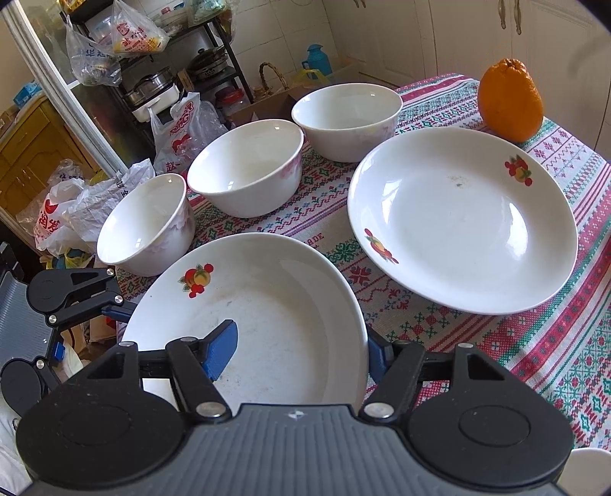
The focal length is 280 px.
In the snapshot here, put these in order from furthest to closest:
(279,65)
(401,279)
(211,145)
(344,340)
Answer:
(279,65)
(211,145)
(401,279)
(344,340)

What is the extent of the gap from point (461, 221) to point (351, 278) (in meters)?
0.10

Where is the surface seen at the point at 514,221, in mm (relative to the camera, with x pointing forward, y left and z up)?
(182, -180, 34)

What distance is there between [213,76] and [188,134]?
42.3 cm

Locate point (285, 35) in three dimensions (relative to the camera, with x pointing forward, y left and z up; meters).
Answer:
(1.294, 0.069, 1.351)

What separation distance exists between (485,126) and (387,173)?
0.564 feet

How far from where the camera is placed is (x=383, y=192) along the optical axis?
0.712 feet

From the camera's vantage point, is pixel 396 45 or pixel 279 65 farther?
pixel 279 65

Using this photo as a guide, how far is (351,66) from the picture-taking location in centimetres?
136.6

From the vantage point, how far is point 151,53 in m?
0.82

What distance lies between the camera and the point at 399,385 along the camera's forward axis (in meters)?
0.07

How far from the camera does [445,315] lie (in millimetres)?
166

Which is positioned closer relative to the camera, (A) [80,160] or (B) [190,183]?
(B) [190,183]

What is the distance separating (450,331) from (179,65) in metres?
1.71

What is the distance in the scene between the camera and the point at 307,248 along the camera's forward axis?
0.500 feet

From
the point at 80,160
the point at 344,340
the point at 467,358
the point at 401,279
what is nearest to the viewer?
the point at 467,358

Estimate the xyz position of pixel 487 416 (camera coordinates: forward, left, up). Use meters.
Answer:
(0.047, -0.044, -0.035)

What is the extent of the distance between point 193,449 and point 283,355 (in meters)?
0.11

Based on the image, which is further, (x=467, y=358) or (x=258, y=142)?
(x=258, y=142)

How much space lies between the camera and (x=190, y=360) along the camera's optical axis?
80mm

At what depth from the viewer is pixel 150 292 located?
0.18 metres

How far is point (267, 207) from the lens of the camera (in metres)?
0.24

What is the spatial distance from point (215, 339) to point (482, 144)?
0.26 metres
